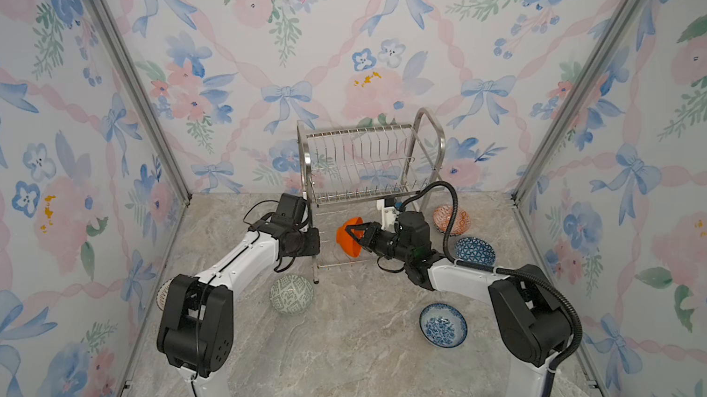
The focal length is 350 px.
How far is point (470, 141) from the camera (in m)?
1.096
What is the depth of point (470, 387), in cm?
83.2
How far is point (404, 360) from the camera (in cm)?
87.6
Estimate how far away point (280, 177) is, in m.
1.204
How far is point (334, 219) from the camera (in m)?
1.157
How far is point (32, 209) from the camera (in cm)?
61.1
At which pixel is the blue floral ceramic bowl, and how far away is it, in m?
(442, 325), 0.915 m
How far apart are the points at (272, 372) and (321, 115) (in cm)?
71.6
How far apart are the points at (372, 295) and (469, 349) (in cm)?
28.2
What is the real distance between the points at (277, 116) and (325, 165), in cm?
22.7
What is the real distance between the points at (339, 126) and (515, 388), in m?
0.796
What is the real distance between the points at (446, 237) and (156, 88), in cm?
85.5
